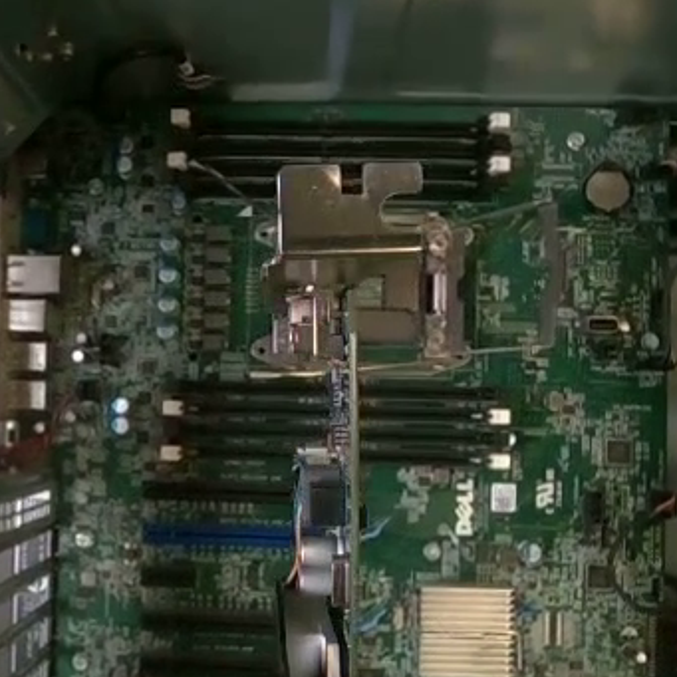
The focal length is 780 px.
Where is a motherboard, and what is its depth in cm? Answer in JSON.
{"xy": [511, 453], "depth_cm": 36.6}
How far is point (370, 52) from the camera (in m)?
0.327
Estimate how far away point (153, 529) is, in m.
0.372
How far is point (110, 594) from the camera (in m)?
0.375
